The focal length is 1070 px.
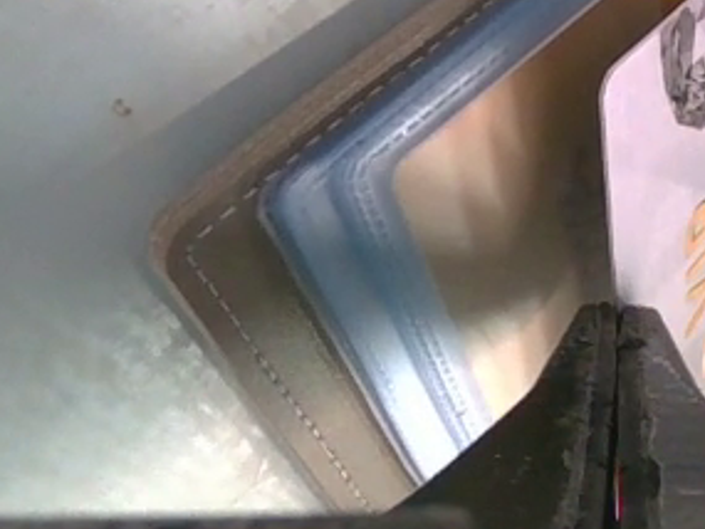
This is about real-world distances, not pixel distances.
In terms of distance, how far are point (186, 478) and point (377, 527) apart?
0.372 feet

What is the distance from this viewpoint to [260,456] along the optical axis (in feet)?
0.497

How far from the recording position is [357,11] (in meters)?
0.123

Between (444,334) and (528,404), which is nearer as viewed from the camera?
(528,404)

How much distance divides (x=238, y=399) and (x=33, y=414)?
0.085 ft

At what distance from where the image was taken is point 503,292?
0.493 ft

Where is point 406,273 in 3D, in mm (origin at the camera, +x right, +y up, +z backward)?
(7, -1, -138)

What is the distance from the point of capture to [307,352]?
0.141 meters

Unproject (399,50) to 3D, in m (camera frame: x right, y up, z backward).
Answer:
(0.006, 0.026, -0.129)

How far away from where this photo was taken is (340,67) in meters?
0.126

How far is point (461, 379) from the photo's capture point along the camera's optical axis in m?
0.154

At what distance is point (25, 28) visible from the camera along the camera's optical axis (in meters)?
0.104

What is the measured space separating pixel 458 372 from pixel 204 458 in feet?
0.115

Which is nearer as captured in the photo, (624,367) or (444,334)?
(624,367)

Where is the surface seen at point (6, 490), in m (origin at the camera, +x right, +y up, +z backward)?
(-0.036, -0.024, -0.130)

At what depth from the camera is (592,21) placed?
0.135 meters

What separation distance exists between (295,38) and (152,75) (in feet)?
0.053

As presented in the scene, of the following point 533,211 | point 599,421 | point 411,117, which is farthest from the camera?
point 533,211

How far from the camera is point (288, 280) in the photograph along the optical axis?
5.21 inches

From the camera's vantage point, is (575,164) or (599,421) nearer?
(599,421)

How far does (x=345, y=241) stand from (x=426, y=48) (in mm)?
25

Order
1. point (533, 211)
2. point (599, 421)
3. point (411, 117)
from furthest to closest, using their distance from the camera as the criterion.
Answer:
point (533, 211), point (411, 117), point (599, 421)
